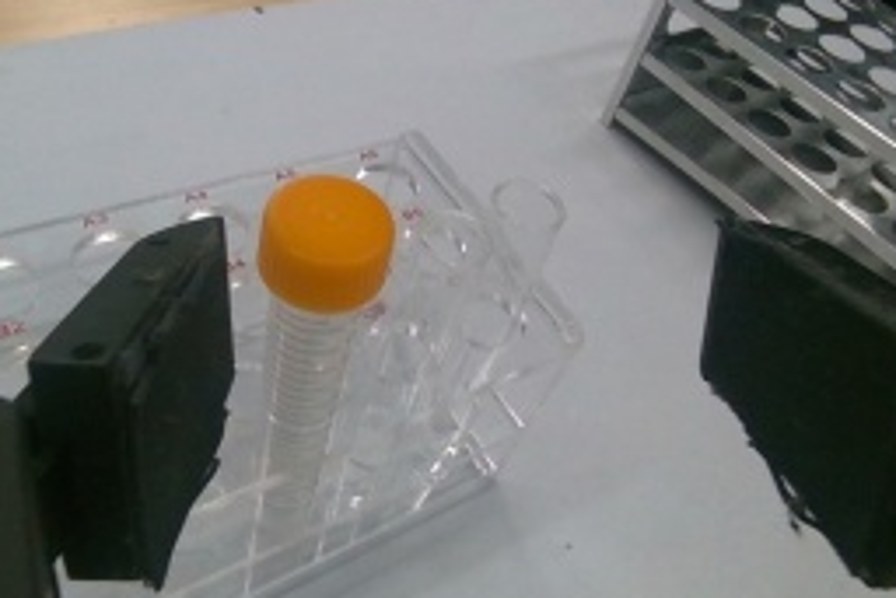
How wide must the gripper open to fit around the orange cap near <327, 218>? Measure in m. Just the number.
0.020
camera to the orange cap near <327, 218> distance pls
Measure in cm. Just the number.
11.7
